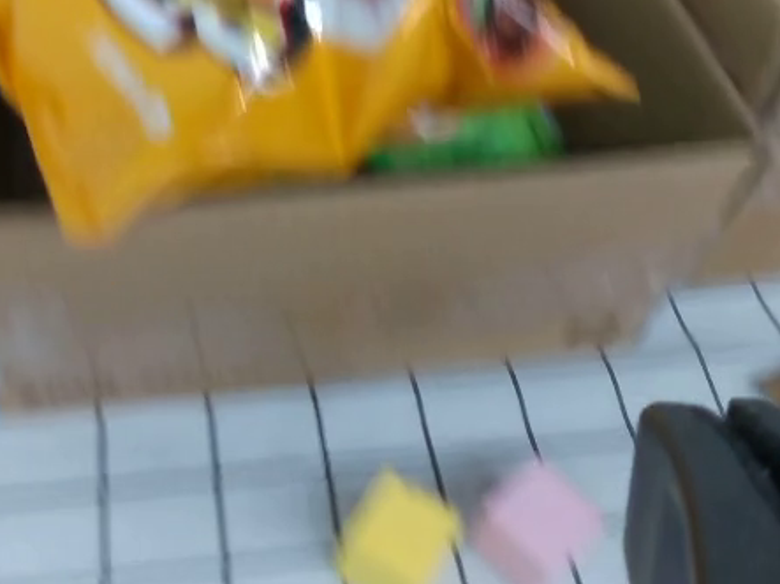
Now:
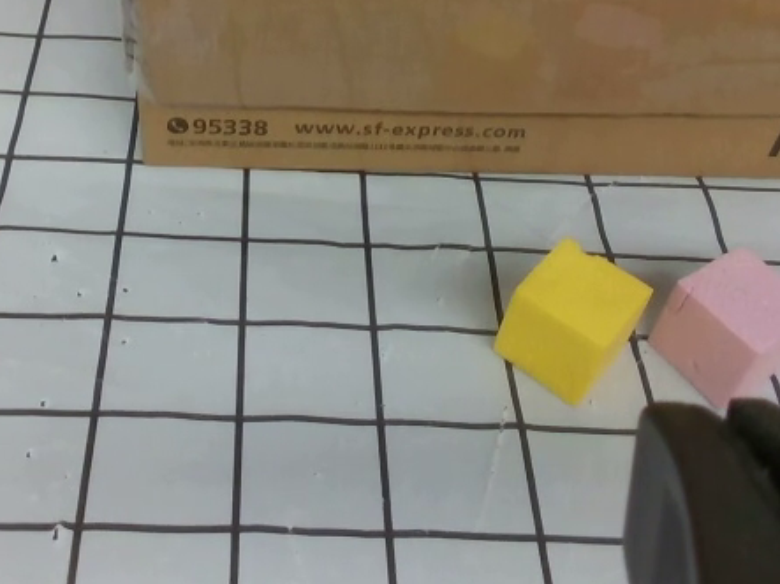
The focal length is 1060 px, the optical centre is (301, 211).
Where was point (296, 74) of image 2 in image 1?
[136, 349]
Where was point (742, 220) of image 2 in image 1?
[546, 405]
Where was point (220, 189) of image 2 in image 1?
[75, 433]
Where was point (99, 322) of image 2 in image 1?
out of view
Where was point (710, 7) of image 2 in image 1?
[494, 266]
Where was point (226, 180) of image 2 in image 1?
[80, 423]
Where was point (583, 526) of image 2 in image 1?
out of view
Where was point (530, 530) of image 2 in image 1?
out of view
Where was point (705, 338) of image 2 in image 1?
[508, 554]
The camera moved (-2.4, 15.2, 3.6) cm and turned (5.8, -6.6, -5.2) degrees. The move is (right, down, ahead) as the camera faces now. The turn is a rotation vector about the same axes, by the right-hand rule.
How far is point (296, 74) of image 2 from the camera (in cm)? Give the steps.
Match in image 1: (136, 349)
Lens distortion: small
Without the rotation = (136, 349) rotated by (-5.8, 6.6, 5.2) degrees = (241, 447)
Parallax in y = 447 - 74 = 373 px
Pixels from centre = 447 - 211 = 236 px
Depth = (focal length * move down - pixels from centre * move ahead) / parallax = (1060 * 15.2 - 236 * 3.6) / 373 = (16112 - 849.6) / 373 = 15262.4 / 373 = 40.9 cm
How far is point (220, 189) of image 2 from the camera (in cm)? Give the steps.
Match in image 1: (75, 433)
Lens distortion: small
Without the rotation = (75, 433) rotated by (-5.8, 6.6, 5.2) degrees = (172, 526)
Parallax in y = 526 - 189 = 337 px
Pixels from centre = 526 - 211 = 315 px
Depth = (focal length * move down - pixels from centre * move ahead) / parallax = (1060 * 15.2 - 315 * 3.6) / 337 = (16112 - 1134) / 337 = 14978 / 337 = 44.4 cm
